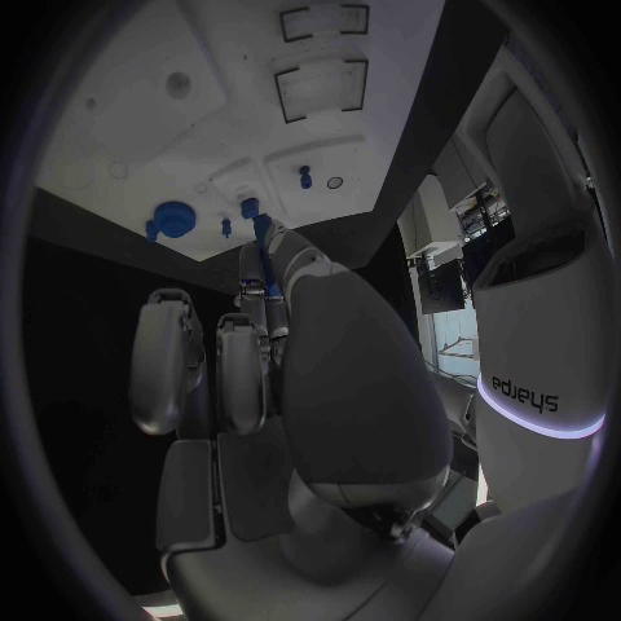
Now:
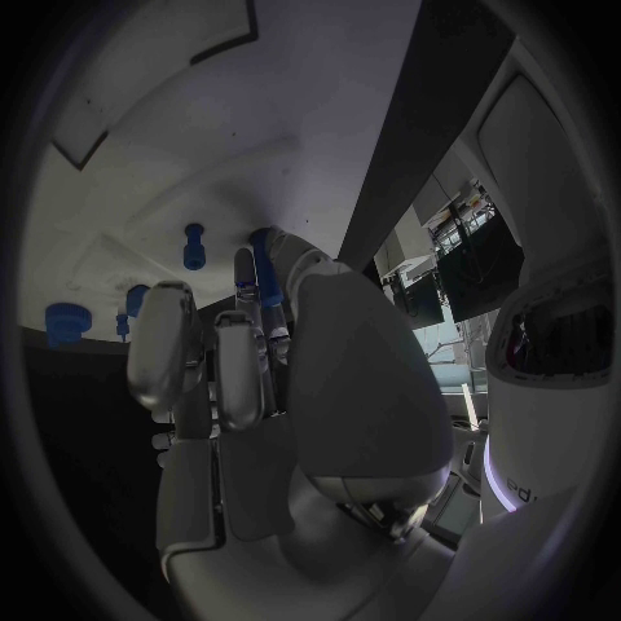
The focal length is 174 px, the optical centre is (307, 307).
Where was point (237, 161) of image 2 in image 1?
[336, 139]
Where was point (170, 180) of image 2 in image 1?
[303, 139]
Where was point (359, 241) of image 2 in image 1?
[389, 199]
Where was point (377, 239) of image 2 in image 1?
[402, 201]
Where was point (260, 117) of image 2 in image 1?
[350, 123]
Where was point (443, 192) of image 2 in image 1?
[470, 179]
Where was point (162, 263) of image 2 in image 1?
[274, 184]
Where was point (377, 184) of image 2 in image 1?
[401, 160]
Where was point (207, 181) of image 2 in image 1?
[321, 145]
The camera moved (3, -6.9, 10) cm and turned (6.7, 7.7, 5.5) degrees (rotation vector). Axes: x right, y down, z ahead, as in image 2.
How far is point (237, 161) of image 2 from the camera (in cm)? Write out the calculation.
In image 1: (336, 139)
Lens distortion: too large to triangulate
Estimated depth: about 6.9 cm
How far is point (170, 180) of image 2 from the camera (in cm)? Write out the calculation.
In image 1: (303, 139)
Lens distortion: too large to triangulate
Estimated depth: about 6.2 cm
